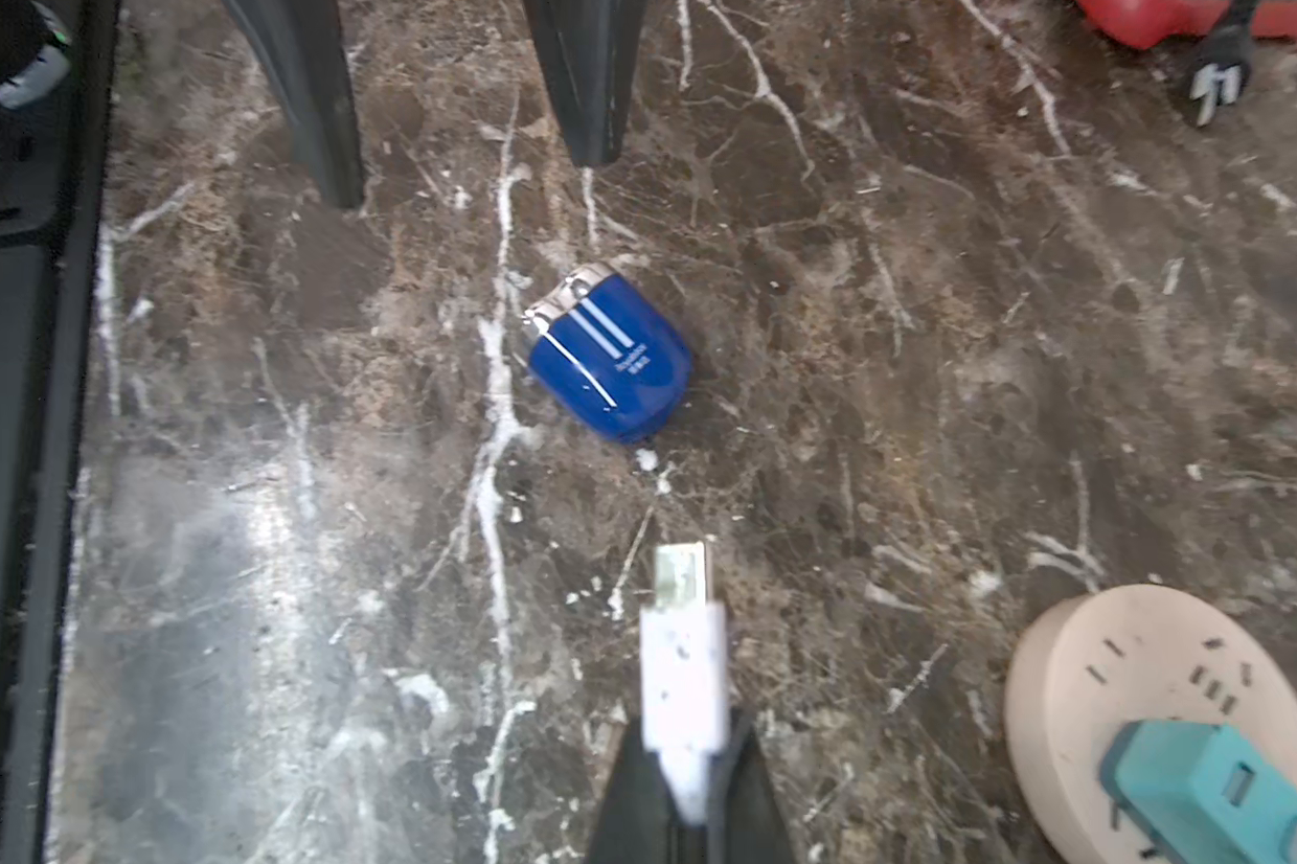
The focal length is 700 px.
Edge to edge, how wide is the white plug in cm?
1.0 cm
